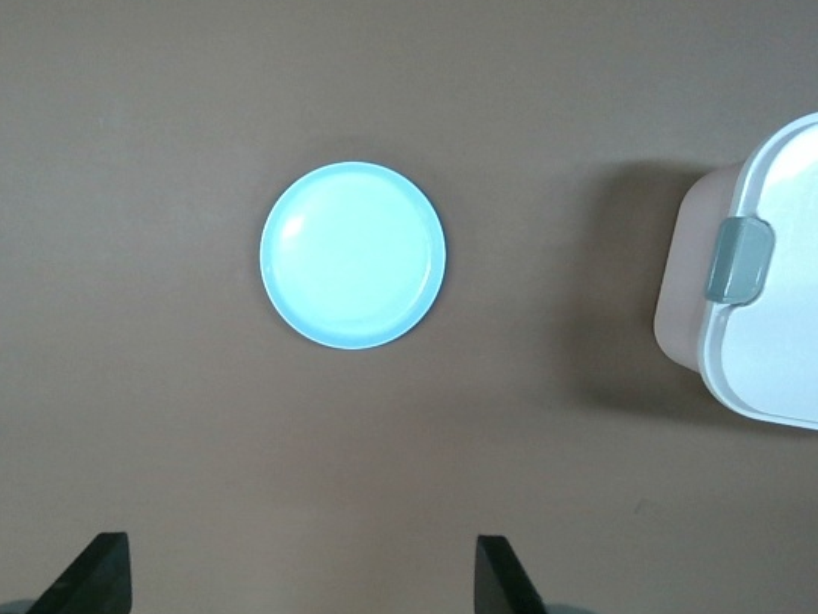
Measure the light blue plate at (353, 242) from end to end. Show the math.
Actual size ~ 18.6 cm
Edge pixels: (353, 162), (353, 348)
Apparent size = 348 - 162 = 186 px
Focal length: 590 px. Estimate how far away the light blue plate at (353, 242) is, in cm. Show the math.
Distance = focal length * actual size / apparent size = 590 * 18.6 / 186 = 59.0 cm
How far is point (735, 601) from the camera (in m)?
0.649
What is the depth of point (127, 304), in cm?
62.2
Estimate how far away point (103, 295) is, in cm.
62.1
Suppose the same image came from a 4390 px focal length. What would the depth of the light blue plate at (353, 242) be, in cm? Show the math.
Distance = focal length * actual size / apparent size = 4390 * 18.6 / 186 = 439.0 cm
